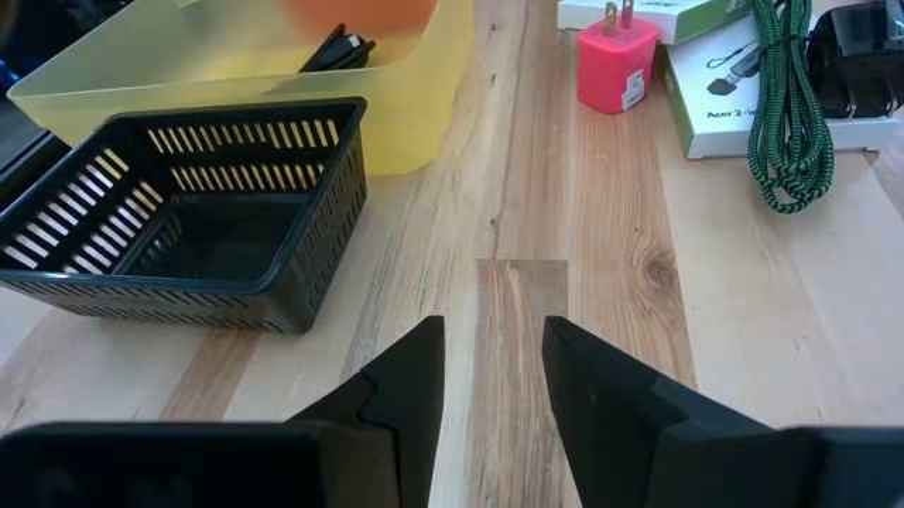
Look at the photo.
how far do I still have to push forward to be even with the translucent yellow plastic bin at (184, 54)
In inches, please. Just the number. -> 12.3
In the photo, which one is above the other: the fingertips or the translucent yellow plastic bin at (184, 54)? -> the translucent yellow plastic bin at (184, 54)
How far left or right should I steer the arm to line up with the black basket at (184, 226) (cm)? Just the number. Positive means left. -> 16.4
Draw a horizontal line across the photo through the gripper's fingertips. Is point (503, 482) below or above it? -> below
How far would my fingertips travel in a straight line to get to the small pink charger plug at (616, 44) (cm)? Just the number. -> 19.4
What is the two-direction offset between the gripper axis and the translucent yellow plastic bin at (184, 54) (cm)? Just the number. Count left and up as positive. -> 23.6, 8.6
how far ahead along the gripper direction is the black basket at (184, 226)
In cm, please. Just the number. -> 15.1
